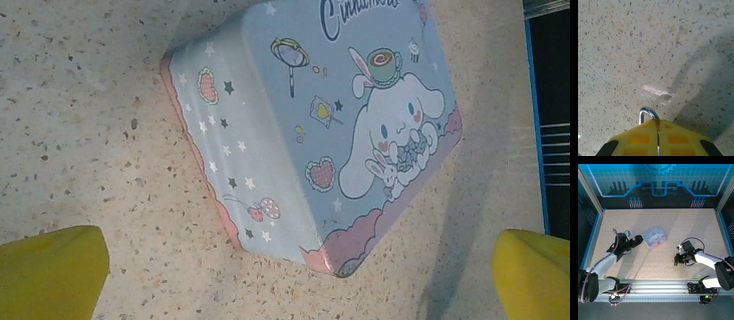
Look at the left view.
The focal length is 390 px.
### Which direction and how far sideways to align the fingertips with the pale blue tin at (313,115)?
right by 6 mm

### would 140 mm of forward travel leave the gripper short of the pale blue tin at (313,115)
no

